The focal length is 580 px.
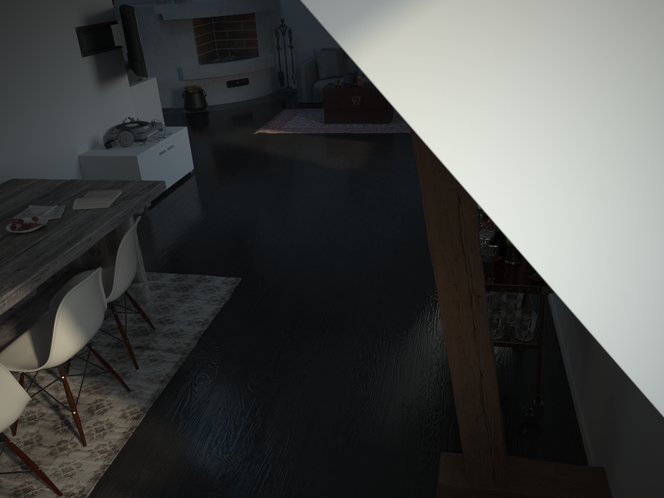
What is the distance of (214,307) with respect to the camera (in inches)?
147

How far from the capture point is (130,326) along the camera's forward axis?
141 inches

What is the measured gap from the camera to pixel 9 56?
449 cm

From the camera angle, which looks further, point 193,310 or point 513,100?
point 193,310

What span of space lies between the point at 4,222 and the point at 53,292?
566 millimetres

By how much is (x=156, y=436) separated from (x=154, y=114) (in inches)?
191

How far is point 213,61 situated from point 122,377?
24.8 ft

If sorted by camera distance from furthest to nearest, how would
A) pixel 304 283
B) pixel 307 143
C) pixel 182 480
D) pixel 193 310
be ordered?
pixel 307 143
pixel 304 283
pixel 193 310
pixel 182 480

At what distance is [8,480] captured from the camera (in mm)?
2506

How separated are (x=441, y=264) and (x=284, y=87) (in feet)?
30.9

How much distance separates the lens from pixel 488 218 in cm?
288

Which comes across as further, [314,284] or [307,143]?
[307,143]

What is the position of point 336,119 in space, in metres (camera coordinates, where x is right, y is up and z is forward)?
(0.07, 1.79, 7.96)

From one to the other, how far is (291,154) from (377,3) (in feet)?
20.0

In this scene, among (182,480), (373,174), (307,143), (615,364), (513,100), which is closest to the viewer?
(513,100)

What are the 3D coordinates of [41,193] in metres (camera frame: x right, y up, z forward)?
(-1.80, 0.34, 3.58)

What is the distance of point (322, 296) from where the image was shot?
378 centimetres

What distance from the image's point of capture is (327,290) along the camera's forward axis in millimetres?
3855

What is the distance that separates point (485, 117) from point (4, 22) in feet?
15.8

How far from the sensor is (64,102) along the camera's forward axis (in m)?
5.14

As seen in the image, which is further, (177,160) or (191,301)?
(177,160)

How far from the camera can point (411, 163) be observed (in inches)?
244

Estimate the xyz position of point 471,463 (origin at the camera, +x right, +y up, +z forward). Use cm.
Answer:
(51, -79, 212)
